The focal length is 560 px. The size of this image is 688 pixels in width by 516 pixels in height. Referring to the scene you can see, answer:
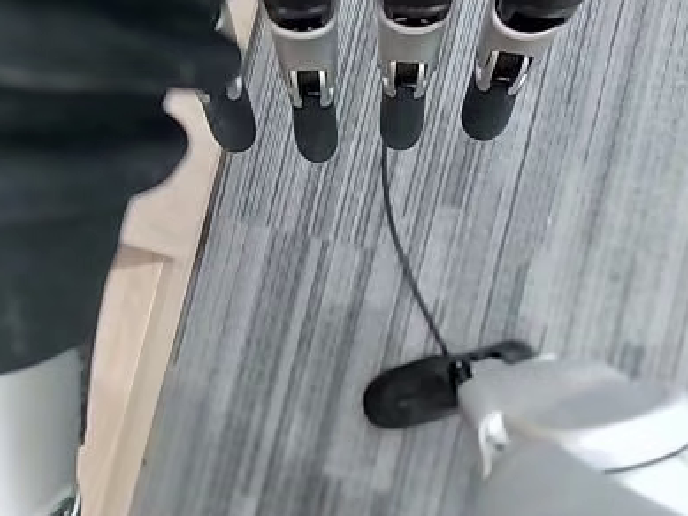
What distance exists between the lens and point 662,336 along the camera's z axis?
0.591 m

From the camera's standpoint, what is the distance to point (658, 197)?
1.970 feet

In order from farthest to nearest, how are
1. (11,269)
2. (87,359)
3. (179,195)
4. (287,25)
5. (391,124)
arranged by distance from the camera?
(179,195)
(391,124)
(287,25)
(87,359)
(11,269)

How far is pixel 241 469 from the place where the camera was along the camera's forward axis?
0.621m

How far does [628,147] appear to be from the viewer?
0.606m

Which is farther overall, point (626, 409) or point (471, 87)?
point (626, 409)

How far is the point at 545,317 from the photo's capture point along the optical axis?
602mm

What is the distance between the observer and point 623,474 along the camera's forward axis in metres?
0.282

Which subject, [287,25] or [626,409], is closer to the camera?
[287,25]

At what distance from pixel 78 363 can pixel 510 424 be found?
0.303 meters

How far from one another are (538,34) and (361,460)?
0.549 metres

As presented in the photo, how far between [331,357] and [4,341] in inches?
22.54

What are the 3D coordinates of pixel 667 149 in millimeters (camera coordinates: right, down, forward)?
(325, -109, 602)

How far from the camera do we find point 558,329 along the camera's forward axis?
60.0 centimetres

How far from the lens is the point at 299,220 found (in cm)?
63.5

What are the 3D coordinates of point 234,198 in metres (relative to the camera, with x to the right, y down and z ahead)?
(-0.128, -0.069, 0.644)

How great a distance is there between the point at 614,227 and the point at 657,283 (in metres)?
0.069

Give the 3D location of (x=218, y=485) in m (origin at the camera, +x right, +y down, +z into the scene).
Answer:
(-0.143, 0.259, 0.621)

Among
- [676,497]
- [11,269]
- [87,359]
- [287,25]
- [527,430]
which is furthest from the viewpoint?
[527,430]

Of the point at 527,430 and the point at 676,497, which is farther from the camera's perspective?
the point at 527,430

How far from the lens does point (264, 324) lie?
63.0 cm

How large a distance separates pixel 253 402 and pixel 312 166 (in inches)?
10.87
